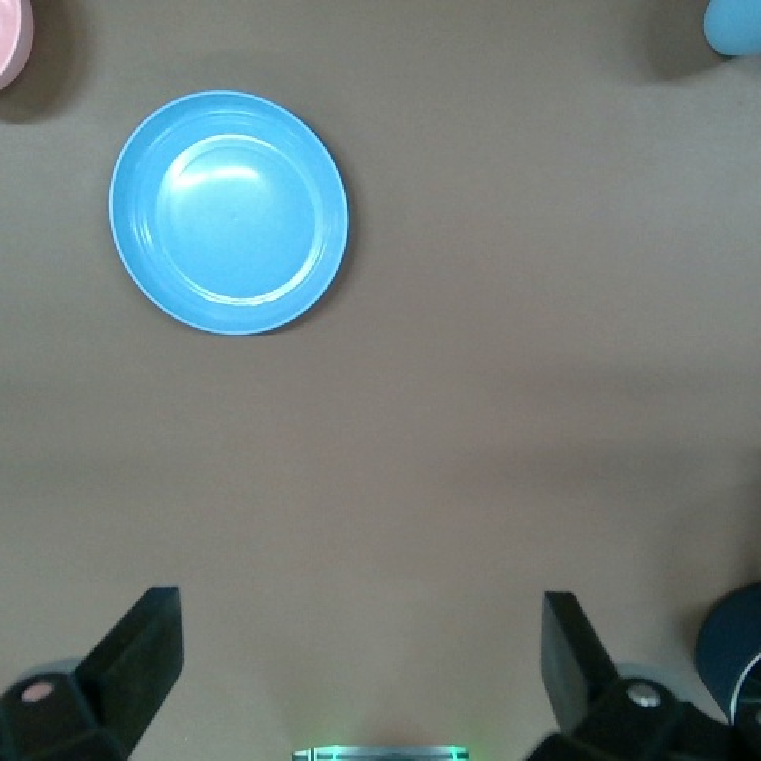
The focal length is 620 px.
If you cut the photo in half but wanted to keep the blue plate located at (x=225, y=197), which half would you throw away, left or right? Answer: right
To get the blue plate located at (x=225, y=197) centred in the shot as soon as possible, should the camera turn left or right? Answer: left
